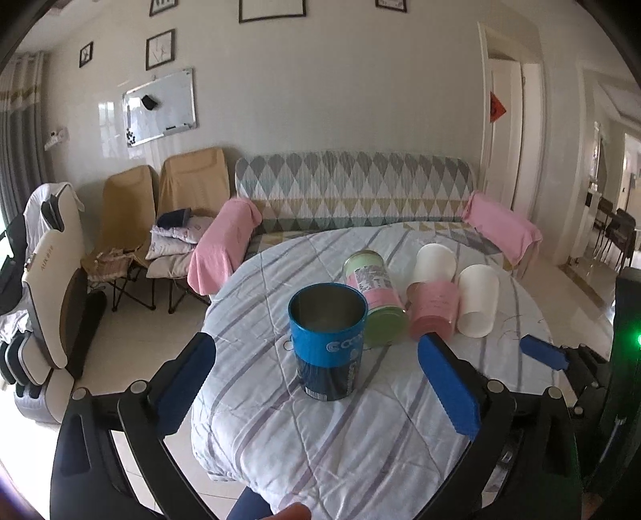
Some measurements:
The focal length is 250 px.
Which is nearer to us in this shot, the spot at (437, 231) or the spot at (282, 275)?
the spot at (282, 275)
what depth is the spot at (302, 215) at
The depth is 139.2 centimeters.
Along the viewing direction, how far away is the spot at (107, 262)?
About 117.2 centimeters.
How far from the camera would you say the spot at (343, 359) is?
18.9 centimeters from the camera.
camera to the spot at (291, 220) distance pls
Depth: 139.6 centimeters.
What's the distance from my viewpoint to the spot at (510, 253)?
Estimated at 105.1 centimeters.
